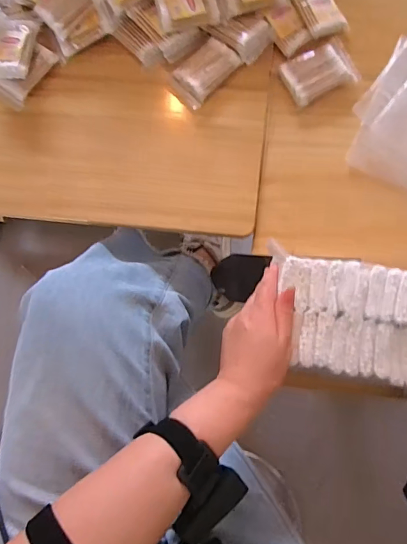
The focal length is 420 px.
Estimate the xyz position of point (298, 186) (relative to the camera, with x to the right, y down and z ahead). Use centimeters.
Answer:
(12.1, -11.0, 53.3)

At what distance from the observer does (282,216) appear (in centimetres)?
52.9

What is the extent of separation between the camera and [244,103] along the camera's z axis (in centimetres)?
53.8

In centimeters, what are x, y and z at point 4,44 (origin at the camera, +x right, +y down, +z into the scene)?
(-25.0, -28.8, 54.2)

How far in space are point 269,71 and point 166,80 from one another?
13.4cm

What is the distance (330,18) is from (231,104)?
167 mm

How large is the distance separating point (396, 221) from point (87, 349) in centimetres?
39.1

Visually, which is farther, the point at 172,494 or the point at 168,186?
the point at 168,186

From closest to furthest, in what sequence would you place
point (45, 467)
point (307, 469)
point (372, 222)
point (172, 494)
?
point (172, 494) < point (45, 467) < point (372, 222) < point (307, 469)

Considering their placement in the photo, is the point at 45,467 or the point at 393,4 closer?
the point at 45,467

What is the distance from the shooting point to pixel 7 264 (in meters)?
1.16

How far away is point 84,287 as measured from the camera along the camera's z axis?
1.419 feet

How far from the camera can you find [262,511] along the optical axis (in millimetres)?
450

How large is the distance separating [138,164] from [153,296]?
0.630ft

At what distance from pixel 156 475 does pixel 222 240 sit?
0.59 m

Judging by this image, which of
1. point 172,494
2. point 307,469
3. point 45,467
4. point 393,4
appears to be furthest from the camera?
point 307,469

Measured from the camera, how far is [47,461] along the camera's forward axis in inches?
15.74

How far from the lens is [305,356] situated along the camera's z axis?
0.43 m

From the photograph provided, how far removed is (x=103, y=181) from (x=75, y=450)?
0.34 meters

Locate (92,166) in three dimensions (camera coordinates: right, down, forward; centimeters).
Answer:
(-14.9, -14.3, 57.5)

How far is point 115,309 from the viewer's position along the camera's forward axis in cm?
44.0

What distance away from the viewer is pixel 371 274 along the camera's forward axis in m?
0.43

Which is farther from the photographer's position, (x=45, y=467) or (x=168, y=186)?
(x=168, y=186)
